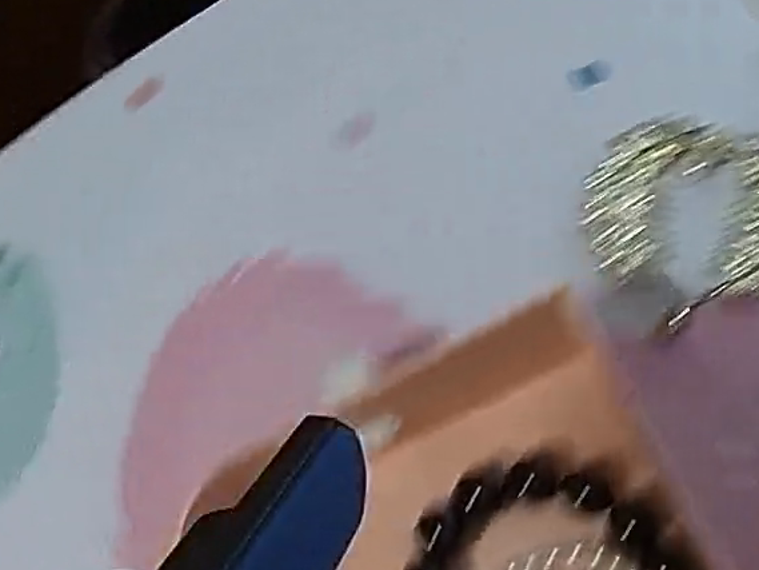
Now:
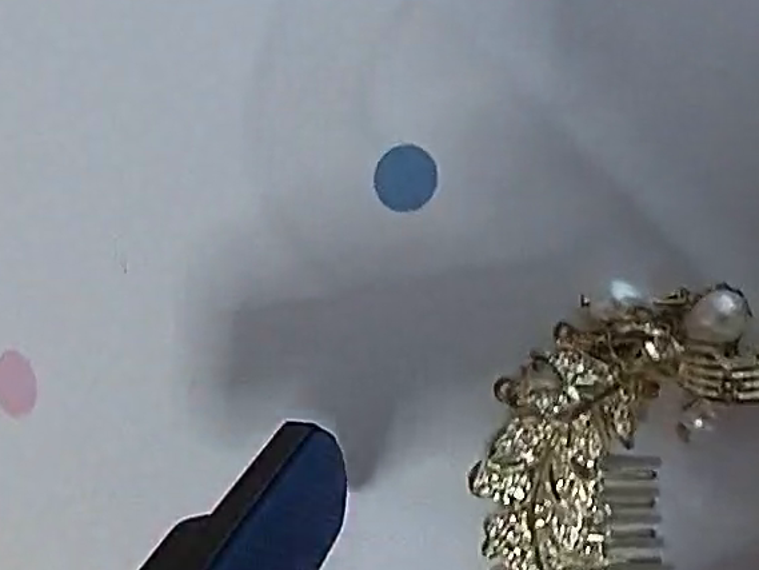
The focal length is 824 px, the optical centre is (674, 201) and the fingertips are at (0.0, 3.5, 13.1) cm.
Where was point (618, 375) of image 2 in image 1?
[661, 147]
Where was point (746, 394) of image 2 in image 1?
[716, 164]
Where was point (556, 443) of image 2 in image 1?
[628, 167]
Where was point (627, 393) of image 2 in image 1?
[664, 157]
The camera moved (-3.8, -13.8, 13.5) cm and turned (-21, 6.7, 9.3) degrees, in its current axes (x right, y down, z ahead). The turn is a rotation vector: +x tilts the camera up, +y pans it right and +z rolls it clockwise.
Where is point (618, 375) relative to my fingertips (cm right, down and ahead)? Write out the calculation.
Match in image 1: (661, 147)
Lens distortion: small
Corrected for the turn = (661, 147) rotated by (21, -6.7, -9.3) degrees = (521, -168)
Parallax in y = -168 - 375 = -543 px
Pixels from centre = -168 - 201 = -369 px
Depth = (focal length · move down - pixels from centre · move ahead) / parallax = (824 · (-13.8) - (-369) · 13.5) / (-543) = (-11371.2 - (-4981.5)) / (-543) = -6389.7 / (-543) = 11.8 cm
Right of the camera = (x - centre x) · depth / focal length = (618 - 674) · 11.8 / 824 = -0.8 cm
Down from the camera = (y - centre y) · depth / focal length = (375 - 201) · 11.8 / 824 = 2.5 cm
Offset = (right, down, depth) - fingertips = (-0.8, 2.5, 11.8) - (0.0, 3.5, 13.1) = (-0.8, -1.0, -1.3) cm
Between the fingers? maybe
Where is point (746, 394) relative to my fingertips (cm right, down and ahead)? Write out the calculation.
Match in image 1: (716, 164)
Lens distortion: small
Corrected for the turn = (716, 164) rotated by (21, -6.7, -9.3) degrees = (585, -157)
Parallax in y = -157 - 394 = -551 px
Pixels from centre = -157 - 201 = -358 px
Depth = (focal length · move down - pixels from centre · move ahead) / parallax = (824 · (-13.8) - (-358) · 13.5) / (-551) = (-11371.2 - (-4833)) / (-551) = -6538.2 / (-551) = 11.9 cm
Right of the camera = (x - centre x) · depth / focal length = (746 - 674) · 11.9 / 824 = 1.0 cm
Down from the camera = (y - centre y) · depth / focal length = (394 - 201) · 11.9 / 824 = 2.8 cm
Offset = (right, down, depth) - fingertips = (1.0, 2.8, 11.9) - (0.0, 3.5, 13.1) = (1.0, -0.7, -1.2) cm
Between the fingers? yes
